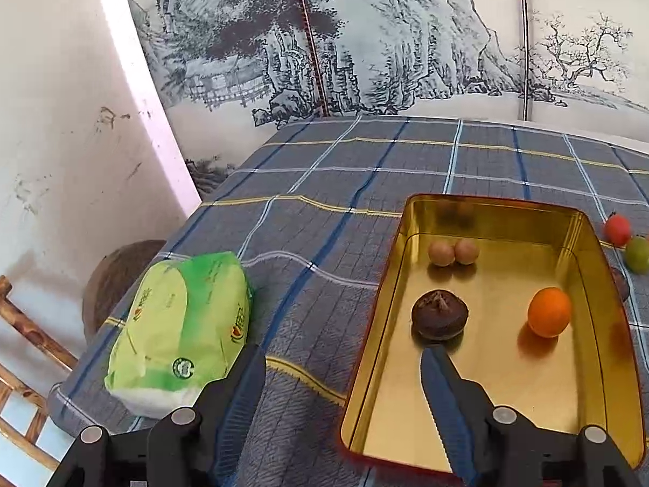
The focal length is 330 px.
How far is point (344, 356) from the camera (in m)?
0.239
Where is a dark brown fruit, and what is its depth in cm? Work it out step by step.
Position in the image: (439, 314)
Edges: (427, 339), (450, 292)
Span in the image = sqrt((450 - 427)**2 + (339 - 292)**2) = 52 px
True span ~ 3.8 cm
Depth = focal length * true span / span in the image = 330 * 3.8 / 52 = 24.1 cm
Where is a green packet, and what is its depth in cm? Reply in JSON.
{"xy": [181, 338], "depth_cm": 20.3}
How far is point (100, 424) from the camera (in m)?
0.209
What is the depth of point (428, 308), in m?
0.229
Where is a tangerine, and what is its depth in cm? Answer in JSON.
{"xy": [549, 312], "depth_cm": 20.0}
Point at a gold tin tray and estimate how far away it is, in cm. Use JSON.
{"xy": [570, 382], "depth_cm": 18.6}
